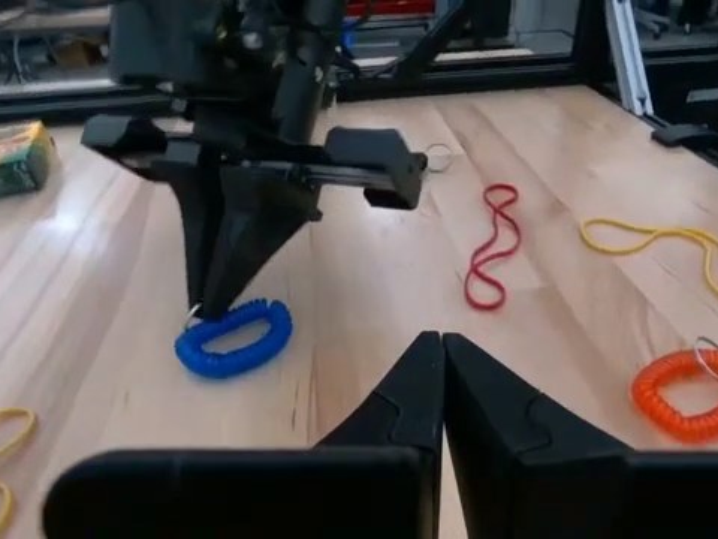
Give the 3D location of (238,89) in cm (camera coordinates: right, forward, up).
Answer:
(-5.3, 22.1, 8.0)

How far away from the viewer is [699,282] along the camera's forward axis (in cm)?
26.4

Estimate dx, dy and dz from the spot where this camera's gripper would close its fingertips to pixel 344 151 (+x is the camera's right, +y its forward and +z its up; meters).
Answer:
(-0.025, 0.118, 0.074)

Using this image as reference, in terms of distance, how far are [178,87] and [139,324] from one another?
0.431 ft

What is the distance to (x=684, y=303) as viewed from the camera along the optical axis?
25.1 cm

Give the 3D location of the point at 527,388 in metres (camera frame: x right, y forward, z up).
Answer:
(0.027, 0.074, -0.019)

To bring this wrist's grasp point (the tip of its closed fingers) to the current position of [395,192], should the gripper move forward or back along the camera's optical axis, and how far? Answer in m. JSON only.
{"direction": "forward", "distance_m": 0.121}

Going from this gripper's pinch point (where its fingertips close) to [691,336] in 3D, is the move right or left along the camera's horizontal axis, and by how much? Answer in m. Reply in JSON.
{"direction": "right", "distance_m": 0.150}

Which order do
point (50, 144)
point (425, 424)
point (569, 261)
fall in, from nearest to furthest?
point (425, 424) → point (569, 261) → point (50, 144)

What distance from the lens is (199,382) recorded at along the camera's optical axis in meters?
0.237

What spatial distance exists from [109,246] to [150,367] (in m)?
0.131

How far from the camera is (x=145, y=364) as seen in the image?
0.818 feet

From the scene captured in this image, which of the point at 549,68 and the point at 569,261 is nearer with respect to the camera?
the point at 569,261

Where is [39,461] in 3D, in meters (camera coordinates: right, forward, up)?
(-0.132, 0.210, -0.080)

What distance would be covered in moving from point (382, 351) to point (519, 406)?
0.578 feet

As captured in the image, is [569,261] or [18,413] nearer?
[18,413]

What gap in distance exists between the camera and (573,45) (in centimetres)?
55.0

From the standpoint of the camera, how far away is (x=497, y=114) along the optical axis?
494 mm

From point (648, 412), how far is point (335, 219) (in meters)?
0.228

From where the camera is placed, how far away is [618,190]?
1.157ft

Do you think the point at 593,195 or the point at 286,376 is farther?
the point at 593,195

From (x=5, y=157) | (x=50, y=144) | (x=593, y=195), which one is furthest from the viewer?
(x=50, y=144)

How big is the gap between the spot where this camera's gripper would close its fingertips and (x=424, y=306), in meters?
0.160

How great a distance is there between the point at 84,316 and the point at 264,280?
10.0cm

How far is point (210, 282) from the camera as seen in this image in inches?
9.62

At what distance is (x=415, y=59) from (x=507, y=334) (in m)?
0.403

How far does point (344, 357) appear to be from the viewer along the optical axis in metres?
0.242
